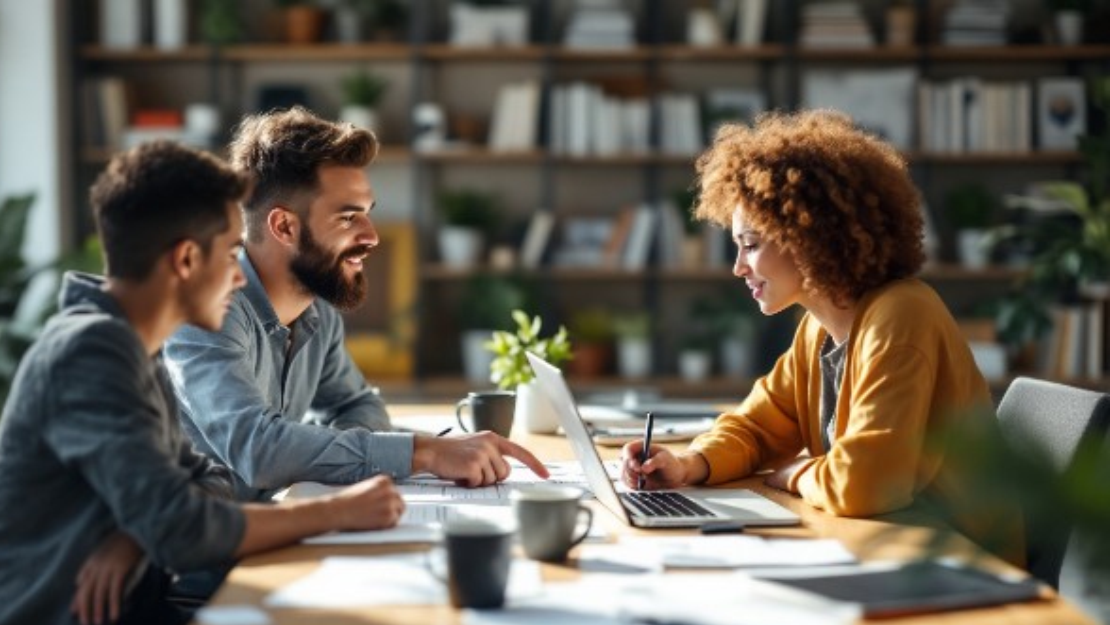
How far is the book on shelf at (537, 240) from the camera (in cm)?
599.6
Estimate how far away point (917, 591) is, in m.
1.548
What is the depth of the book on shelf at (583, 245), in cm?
609.4
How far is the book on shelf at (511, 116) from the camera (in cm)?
596.1
